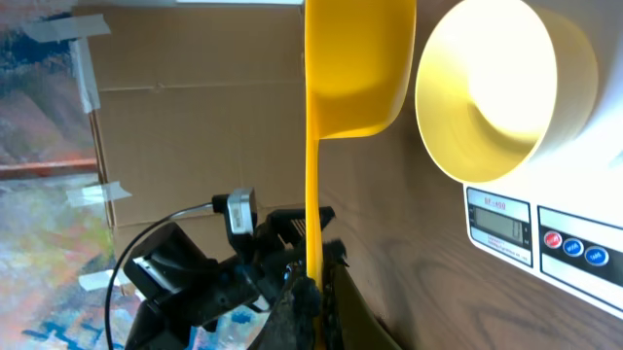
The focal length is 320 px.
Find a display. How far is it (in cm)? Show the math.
Location: (492, 222)
Edge pixels: (475, 214), (521, 233)
Size in the image = √((521 − 475)² + (233 − 214)²) = 50 px
Actual size ≈ 4.4 cm
Distance = focal length × actual size / size in the image = 320 × 4.4 / 50 = 28.2 cm
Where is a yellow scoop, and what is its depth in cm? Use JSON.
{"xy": [360, 30], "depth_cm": 10.0}
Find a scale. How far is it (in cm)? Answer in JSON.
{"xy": [543, 215], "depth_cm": 22.8}
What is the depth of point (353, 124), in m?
0.11
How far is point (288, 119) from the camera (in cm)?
97.0
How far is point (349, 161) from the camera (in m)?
0.66
